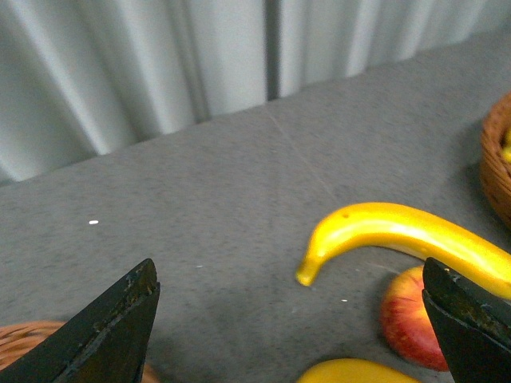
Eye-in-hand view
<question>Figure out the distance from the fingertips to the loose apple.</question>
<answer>15.9 centimeters.</answer>
